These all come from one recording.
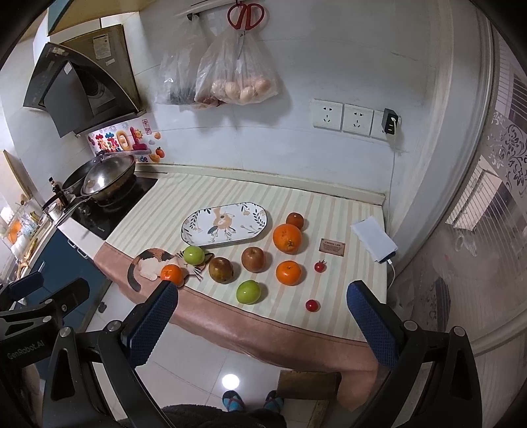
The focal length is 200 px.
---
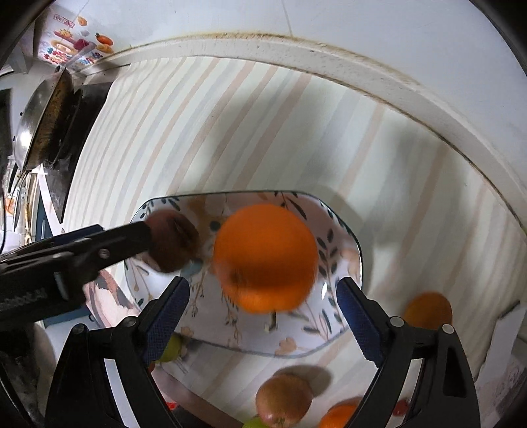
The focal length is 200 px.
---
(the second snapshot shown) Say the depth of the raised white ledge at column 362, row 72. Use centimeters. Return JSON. {"answer_cm": 14.5}
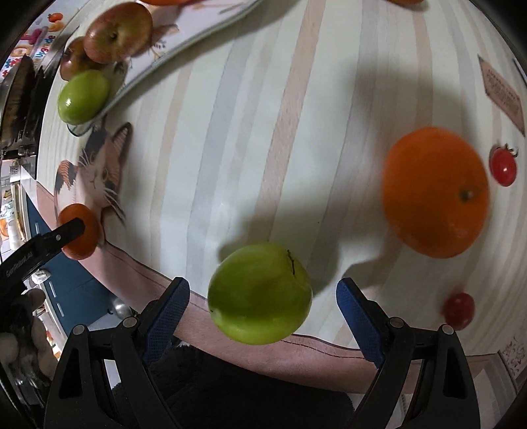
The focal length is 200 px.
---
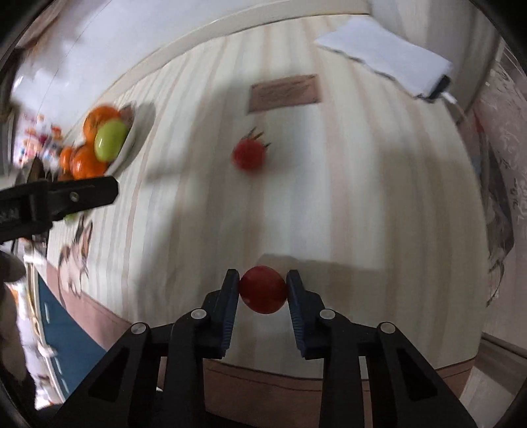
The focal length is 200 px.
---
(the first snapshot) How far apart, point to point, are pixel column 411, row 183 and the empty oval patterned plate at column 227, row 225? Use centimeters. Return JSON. {"answer_cm": 57.3}
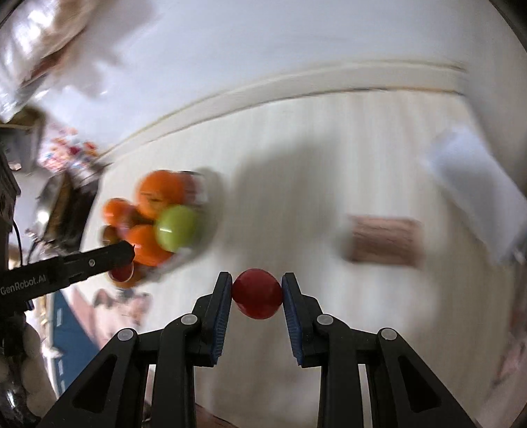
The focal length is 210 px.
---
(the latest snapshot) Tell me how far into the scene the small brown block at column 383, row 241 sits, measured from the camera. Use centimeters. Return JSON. {"answer_cm": 18.5}
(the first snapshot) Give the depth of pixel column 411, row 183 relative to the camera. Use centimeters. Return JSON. {"answer_cm": 44.7}
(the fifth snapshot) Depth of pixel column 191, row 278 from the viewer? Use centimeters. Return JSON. {"answer_cm": 26.9}
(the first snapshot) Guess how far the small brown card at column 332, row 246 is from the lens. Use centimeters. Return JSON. {"answer_cm": 55.7}
